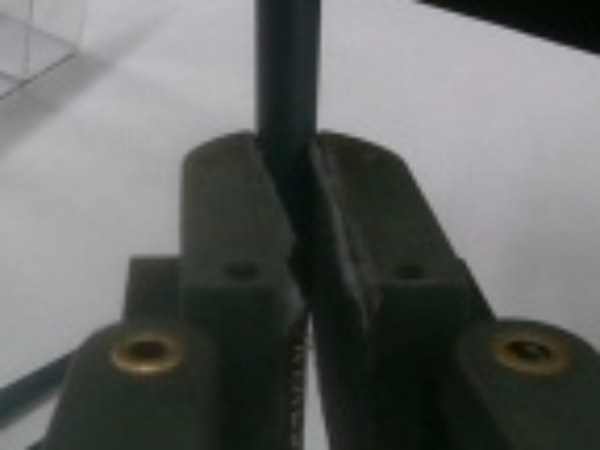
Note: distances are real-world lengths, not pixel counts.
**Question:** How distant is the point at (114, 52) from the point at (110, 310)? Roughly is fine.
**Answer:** roughly 6 in

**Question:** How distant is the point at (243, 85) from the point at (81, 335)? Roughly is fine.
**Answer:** roughly 6 in

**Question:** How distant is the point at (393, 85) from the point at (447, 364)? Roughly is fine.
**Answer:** roughly 13 in

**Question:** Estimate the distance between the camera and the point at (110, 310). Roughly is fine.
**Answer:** roughly 9 in

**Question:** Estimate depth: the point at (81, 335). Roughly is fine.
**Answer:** roughly 9 in

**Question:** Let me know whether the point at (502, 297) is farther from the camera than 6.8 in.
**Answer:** yes

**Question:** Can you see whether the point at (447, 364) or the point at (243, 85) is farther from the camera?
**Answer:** the point at (243, 85)

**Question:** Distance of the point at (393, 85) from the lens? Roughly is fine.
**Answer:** roughly 15 in

